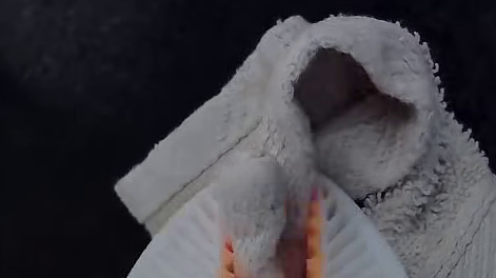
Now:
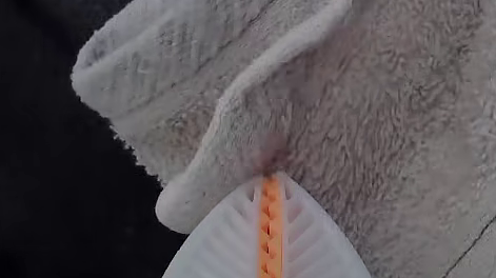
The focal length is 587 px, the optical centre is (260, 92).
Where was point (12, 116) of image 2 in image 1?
out of view
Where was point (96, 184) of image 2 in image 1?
[44, 258]
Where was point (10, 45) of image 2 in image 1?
out of view
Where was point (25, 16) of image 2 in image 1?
out of view
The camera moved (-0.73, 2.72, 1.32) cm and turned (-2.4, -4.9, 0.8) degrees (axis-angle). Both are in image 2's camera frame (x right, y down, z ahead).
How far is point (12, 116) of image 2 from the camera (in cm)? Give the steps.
Match in image 1: out of view, so can't triangulate
Depth ≈ 30.0 cm
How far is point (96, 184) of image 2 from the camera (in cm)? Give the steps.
Match in image 1: (44, 258)
Lens distortion: too large to triangulate
Depth ≈ 23.3 cm
